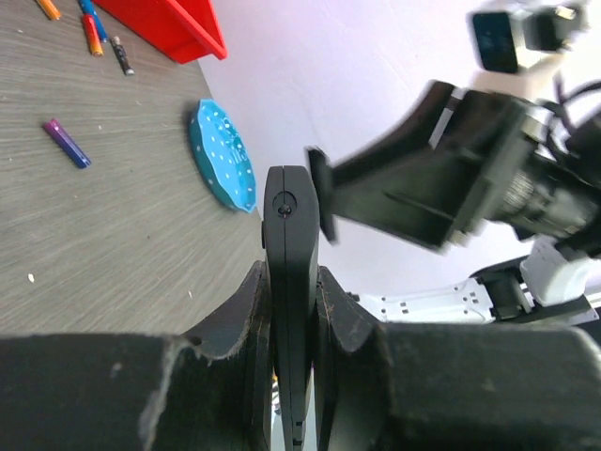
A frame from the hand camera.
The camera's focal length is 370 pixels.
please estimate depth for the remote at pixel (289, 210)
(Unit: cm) The depth is 9.1 cm.
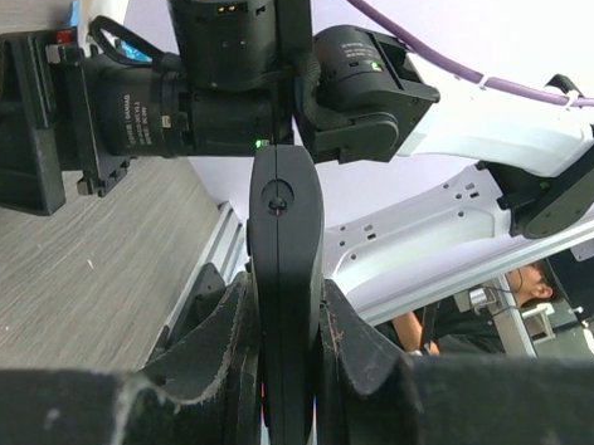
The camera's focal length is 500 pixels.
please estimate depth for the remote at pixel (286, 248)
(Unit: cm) The depth is 9.1 cm.
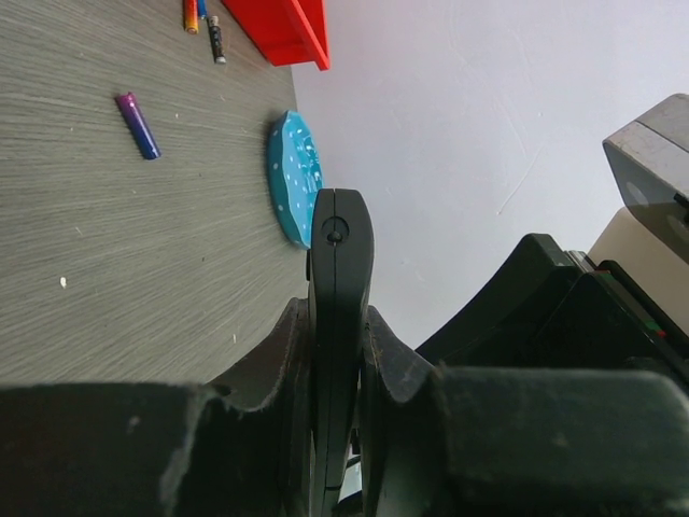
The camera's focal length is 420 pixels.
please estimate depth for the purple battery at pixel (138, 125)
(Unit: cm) The depth is 27.0 cm.
